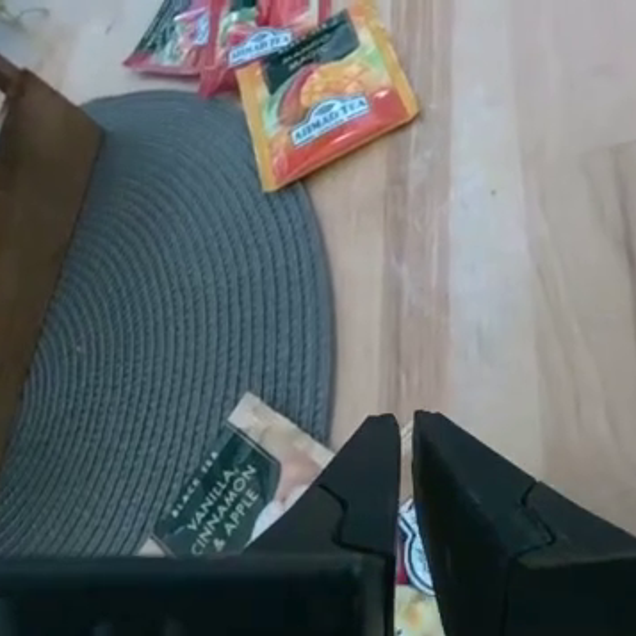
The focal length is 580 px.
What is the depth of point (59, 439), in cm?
23.2
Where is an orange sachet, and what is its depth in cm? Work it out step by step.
Position in the image: (326, 89)
Edge pixels: (250, 130), (395, 55)
Size in the image = √((395 - 250)² + (130 - 55)²) = 163 px
True size ≈ 6.5 cm
Depth = focal length · true size / size in the image = 580 · 6.5 / 163 = 23.1 cm
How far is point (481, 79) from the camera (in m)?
0.20
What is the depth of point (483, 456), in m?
0.08
